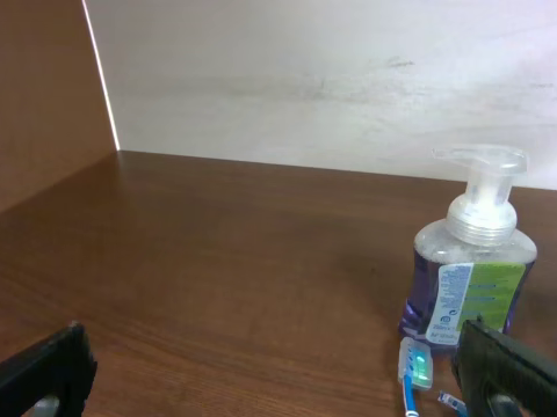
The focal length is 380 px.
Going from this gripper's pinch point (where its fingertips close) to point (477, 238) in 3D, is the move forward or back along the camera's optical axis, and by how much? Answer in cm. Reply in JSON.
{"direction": "forward", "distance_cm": 15.1}

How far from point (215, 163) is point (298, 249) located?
306 mm

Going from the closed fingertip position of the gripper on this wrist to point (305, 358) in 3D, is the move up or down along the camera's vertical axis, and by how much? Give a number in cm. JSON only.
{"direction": "down", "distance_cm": 8.8}

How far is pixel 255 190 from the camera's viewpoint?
1.916 ft

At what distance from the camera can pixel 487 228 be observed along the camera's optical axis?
0.796 feet

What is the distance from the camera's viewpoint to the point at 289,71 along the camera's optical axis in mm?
592

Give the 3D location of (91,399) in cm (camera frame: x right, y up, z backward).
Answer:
(-14.0, -14.2, -27.8)

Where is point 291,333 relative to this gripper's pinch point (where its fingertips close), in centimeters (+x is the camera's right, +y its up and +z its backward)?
(1.3, -7.5, -23.3)

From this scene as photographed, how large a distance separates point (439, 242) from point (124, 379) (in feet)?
0.848

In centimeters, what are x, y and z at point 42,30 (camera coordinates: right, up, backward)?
(-37.2, 28.0, -58.6)

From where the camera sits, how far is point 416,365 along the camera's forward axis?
0.279 metres

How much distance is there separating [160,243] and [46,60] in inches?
15.19

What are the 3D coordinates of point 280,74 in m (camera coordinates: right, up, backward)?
(0.003, 0.214, -0.600)

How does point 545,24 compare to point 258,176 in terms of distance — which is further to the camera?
point 258,176

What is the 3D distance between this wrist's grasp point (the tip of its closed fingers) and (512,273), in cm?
22.4

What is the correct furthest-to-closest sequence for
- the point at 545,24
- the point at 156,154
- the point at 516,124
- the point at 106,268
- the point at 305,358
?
the point at 156,154
the point at 516,124
the point at 545,24
the point at 106,268
the point at 305,358

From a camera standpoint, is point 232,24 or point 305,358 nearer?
point 305,358

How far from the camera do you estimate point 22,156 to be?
574 millimetres

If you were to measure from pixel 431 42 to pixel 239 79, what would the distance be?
0.970ft

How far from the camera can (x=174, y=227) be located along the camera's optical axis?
49.3 cm

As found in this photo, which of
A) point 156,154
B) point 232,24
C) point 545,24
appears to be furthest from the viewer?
point 156,154

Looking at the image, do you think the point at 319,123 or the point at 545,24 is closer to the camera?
the point at 545,24

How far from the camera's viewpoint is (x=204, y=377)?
292 millimetres

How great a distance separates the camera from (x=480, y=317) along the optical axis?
0.905 ft

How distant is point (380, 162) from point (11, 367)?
59.7 centimetres

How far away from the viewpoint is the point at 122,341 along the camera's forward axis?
326 millimetres

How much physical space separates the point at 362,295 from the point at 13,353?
1.033 ft
